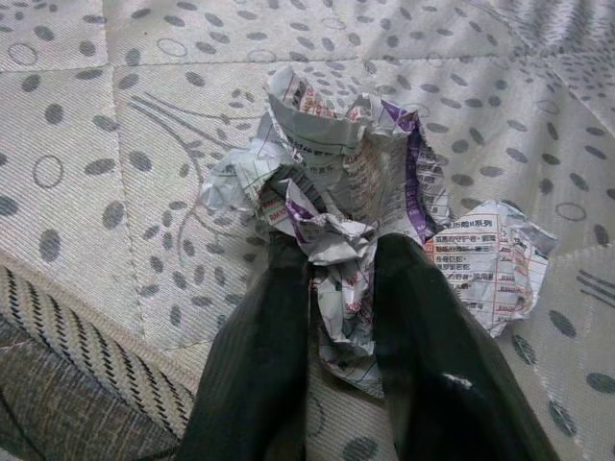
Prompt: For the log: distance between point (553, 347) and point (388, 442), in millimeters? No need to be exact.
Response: roughly 51 mm

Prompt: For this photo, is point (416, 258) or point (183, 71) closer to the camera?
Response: Point (416, 258) is in front.

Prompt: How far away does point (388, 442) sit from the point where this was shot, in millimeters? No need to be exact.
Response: I'd estimate 82 mm.

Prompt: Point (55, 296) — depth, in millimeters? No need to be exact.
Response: 89 mm or so.

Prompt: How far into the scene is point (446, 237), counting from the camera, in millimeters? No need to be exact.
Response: Maybe 111 mm.

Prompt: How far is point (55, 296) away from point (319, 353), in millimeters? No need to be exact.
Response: The distance is about 62 mm.

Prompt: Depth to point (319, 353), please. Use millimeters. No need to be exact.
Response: That's 92 mm.

